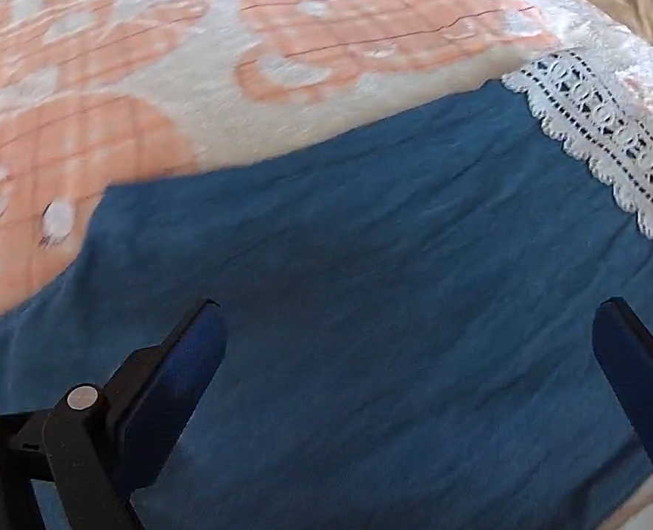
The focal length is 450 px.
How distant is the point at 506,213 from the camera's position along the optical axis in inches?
7.65

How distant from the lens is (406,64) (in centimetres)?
27.0

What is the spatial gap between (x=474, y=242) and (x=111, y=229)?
0.533ft

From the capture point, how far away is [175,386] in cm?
8.9

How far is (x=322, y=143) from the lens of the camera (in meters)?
0.224

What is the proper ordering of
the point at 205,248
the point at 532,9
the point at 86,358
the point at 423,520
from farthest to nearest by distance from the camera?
the point at 532,9
the point at 205,248
the point at 86,358
the point at 423,520

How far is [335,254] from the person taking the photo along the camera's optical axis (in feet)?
0.626

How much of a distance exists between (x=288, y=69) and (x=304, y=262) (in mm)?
151

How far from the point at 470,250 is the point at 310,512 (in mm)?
125

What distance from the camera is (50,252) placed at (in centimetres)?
21.4

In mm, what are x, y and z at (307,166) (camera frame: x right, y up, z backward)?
(-10, 47, -216)

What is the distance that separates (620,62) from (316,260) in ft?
0.912

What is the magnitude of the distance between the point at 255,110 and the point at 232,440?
18.2 cm

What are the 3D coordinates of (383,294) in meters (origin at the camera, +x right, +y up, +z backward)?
(0.023, -0.012, -0.181)

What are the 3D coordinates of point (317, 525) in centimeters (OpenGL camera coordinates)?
(-0.7, -9.3, -14.2)

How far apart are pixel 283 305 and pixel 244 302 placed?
15 mm

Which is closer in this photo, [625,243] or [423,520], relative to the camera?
[423,520]

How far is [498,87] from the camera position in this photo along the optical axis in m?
0.226

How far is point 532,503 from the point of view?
0.459ft

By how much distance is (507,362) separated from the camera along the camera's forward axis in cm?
16.4

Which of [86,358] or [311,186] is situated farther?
[311,186]

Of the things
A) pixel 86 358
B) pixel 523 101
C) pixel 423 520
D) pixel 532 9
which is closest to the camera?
pixel 423 520
